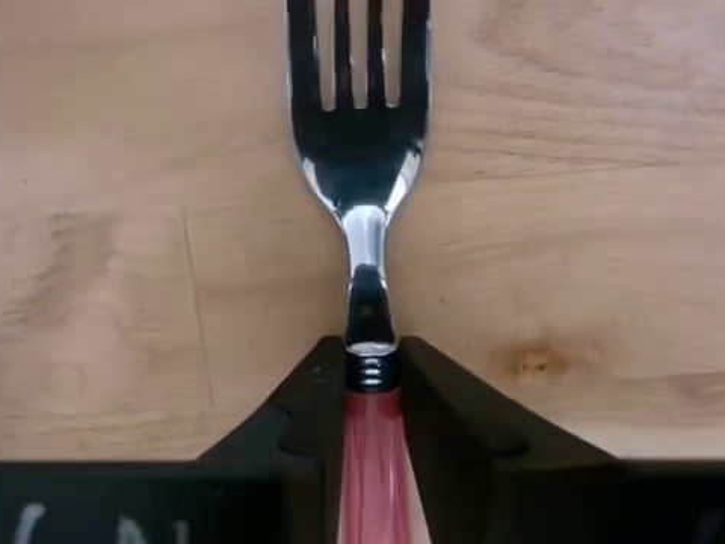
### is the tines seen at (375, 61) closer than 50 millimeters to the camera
no

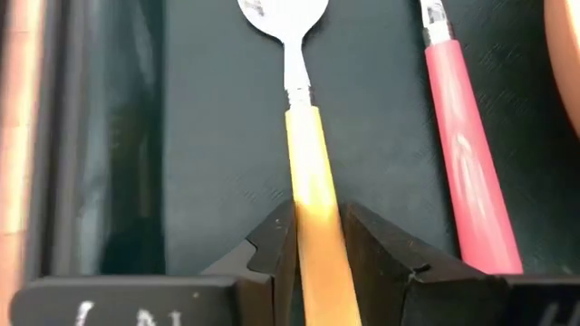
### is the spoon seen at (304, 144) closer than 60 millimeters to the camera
no

